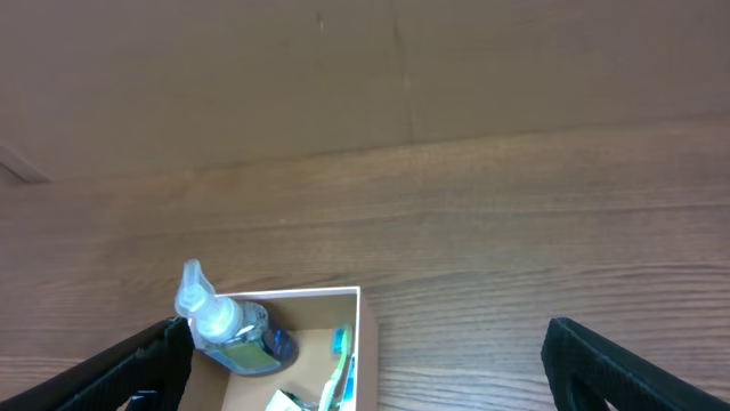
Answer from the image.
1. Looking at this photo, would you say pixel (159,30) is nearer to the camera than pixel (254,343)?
No
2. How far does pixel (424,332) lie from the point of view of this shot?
Roughly 43.1 cm
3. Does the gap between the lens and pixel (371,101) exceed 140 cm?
No
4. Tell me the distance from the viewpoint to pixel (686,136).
Roughly 53.2 cm
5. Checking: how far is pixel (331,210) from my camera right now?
Roughly 59.0 cm
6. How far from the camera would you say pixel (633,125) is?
Roughly 56.8 cm
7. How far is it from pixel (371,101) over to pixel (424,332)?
Roughly 35.5 cm
